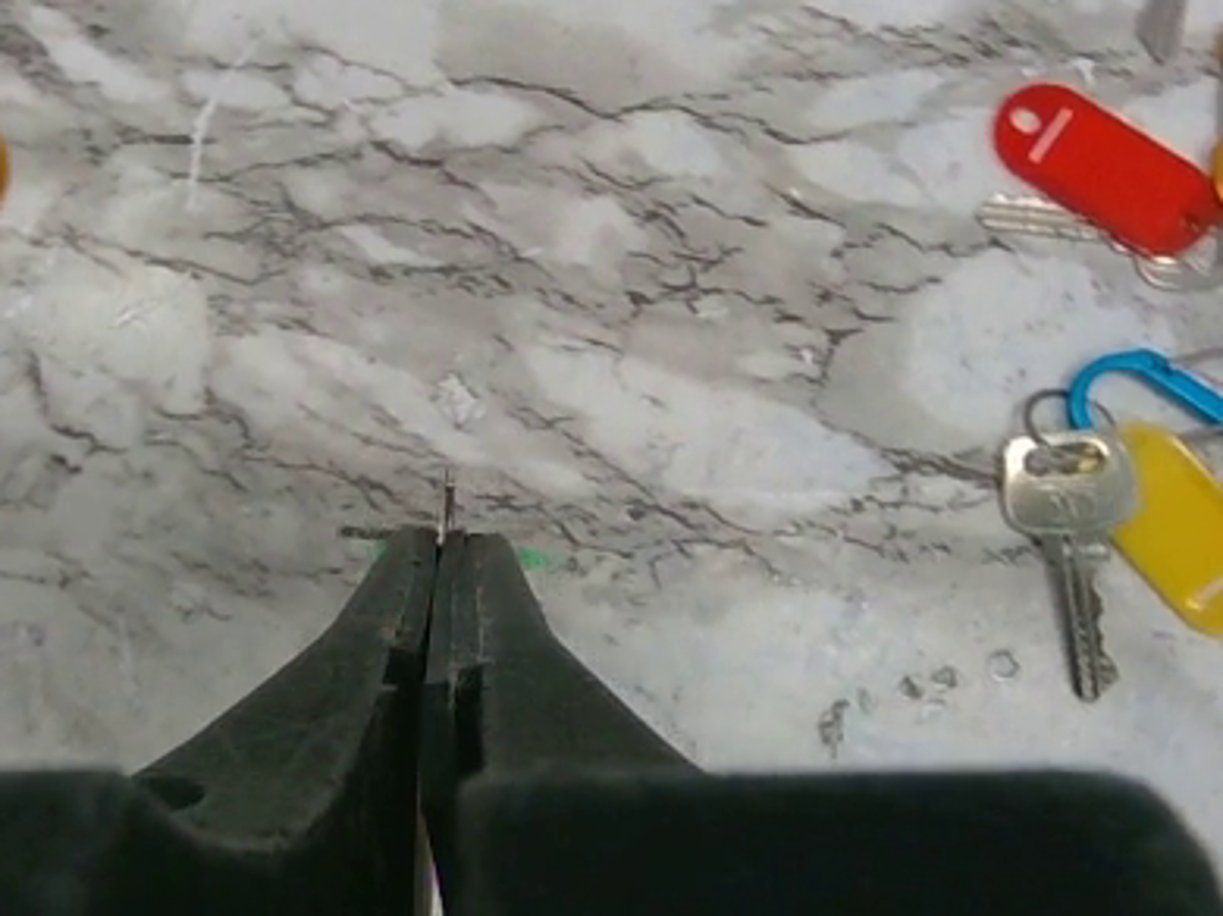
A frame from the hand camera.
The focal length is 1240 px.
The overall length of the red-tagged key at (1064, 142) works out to 48mm.
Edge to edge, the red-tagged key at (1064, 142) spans 22mm.
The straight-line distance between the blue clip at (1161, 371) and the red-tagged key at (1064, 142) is 52mm.
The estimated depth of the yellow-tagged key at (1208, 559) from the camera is 239mm.
